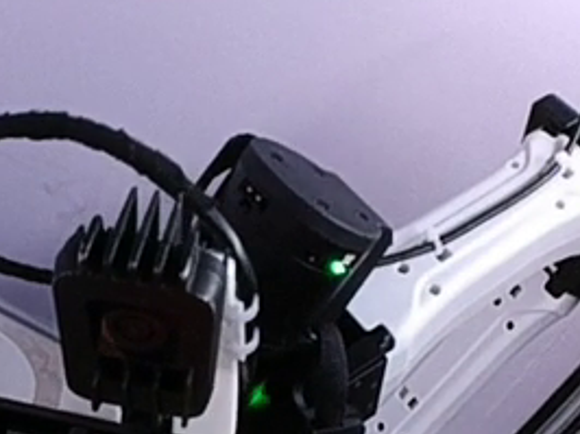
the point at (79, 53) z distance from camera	67.2 cm
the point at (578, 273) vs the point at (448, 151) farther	The point at (448, 151)
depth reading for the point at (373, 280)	35.1 cm
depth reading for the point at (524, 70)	65.7 cm
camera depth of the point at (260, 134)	69.4 cm
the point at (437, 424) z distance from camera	51.3 cm
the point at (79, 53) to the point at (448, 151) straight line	34.2 cm
